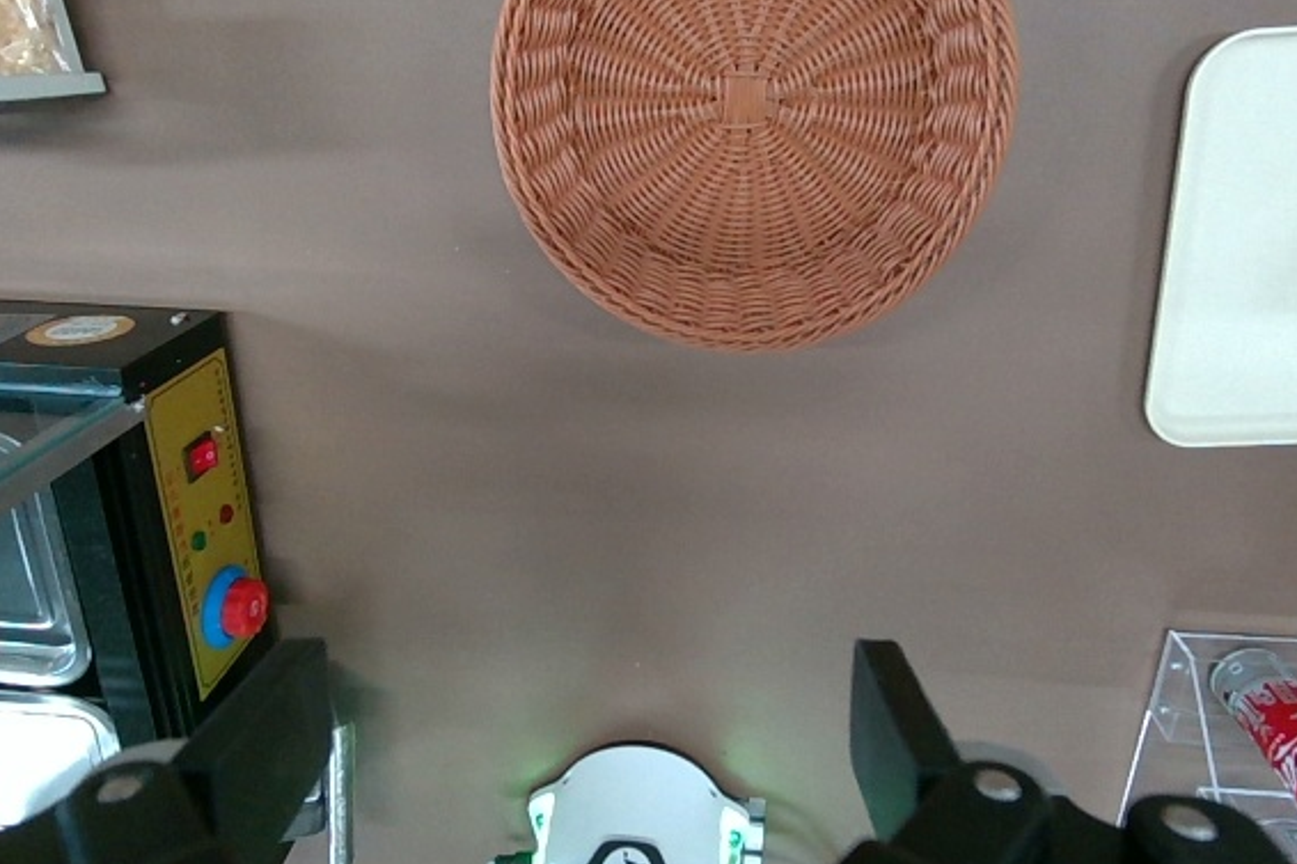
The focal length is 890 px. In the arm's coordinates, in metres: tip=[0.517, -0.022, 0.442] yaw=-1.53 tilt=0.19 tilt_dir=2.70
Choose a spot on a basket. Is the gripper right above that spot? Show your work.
Basket: at (752, 83)
Spot straight below the gripper: (700, 229)
Offset right in the image ≈ 0.032 m
Offset up in the image ≈ 0.089 m
Image right, in the arm's axes = (cos(yaw), sin(yaw)) = (cos(-1.53), sin(-1.53)) = (0.041, -0.999)
Image up, in the arm's axes = (-sin(yaw), cos(yaw)) = (0.999, 0.041)
Move = offset right * image right + offset up * image up = 0.032 * (0.041, -0.999) + 0.089 * (0.999, 0.041) = (0.090, -0.028) m
Target = tip + move = (0.517, -0.022) + (0.090, -0.028) = (0.607, -0.050) m
Length of the move = sqrt(0.090^2 + (-0.028)^2) = 0.094 m
Lined up (within 0.02 m)? 0.094 >= 0.02, so no
